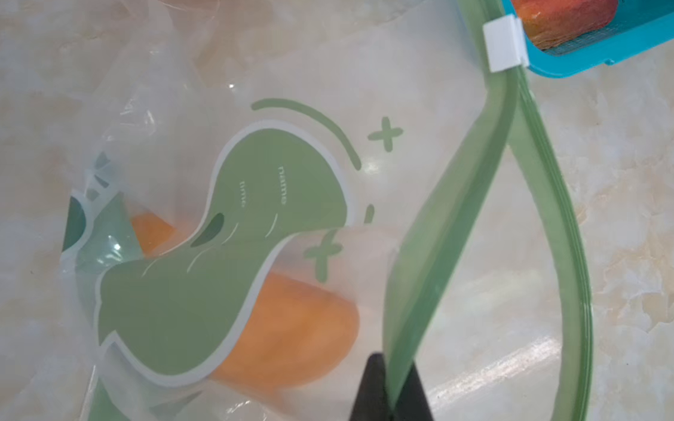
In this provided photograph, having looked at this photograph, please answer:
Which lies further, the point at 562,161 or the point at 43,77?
the point at 562,161

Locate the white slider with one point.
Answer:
(502, 43)

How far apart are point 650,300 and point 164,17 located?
0.46 m

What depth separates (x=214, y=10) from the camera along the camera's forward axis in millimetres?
306

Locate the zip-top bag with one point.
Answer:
(196, 284)

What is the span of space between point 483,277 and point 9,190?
0.33m

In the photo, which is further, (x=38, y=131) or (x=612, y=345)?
(x=612, y=345)

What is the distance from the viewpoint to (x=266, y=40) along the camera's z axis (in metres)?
0.31

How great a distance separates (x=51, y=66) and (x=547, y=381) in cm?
42.8

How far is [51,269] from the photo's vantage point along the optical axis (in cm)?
29.4

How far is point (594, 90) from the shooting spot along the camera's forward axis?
0.34 metres

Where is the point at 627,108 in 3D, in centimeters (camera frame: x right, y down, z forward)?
(27.7, -9.0, 34.0)

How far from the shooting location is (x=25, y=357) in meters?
0.29

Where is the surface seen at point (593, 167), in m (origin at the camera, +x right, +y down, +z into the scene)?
(0.233, -0.036, 0.334)

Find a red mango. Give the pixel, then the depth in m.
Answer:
[562, 11], 0.276 m

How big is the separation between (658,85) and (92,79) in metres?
0.49

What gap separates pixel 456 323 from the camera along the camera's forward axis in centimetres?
31.7

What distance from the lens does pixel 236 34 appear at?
0.31 metres

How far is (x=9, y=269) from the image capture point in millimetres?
292
